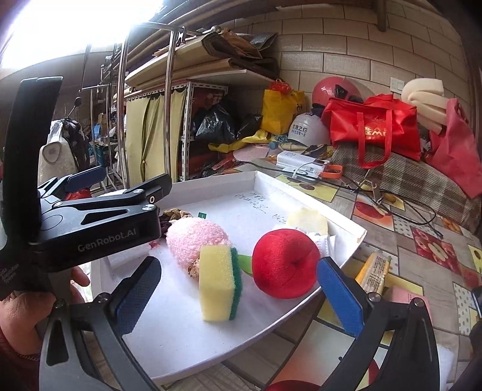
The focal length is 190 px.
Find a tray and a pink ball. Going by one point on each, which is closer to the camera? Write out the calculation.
Tray: at (187, 340), depth ≈ 11.8 cm
Pink ball: at (196, 238), depth ≈ 17.2 cm
Depths: 11.8 < 17.2
Closer: tray
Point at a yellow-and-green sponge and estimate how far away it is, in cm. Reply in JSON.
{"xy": [219, 282], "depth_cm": 11.3}
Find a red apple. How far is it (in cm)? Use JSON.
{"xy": [284, 263], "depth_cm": 14.3}
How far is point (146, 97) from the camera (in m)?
1.10
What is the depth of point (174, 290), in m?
0.16
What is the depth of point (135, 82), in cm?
97.7
